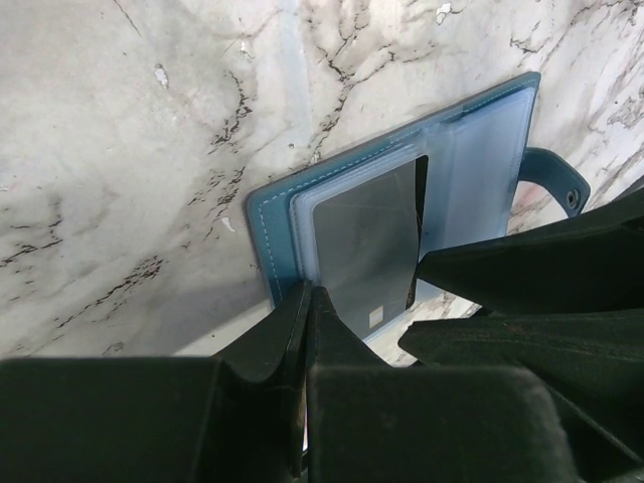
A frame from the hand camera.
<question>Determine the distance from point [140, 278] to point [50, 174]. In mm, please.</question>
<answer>Around 37 millimetres.</answer>
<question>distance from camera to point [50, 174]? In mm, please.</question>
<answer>Approximately 87 millimetres.</answer>
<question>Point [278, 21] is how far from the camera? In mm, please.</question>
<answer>Looks like 101 millimetres.</answer>
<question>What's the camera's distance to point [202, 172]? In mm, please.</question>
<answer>Close to 109 millimetres.</answer>
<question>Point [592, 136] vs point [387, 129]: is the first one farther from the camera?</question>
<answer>yes</answer>
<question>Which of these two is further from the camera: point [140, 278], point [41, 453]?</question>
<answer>Point [140, 278] is deeper.</answer>
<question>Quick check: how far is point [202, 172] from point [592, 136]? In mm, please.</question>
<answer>It comes to 285 millimetres.</answer>
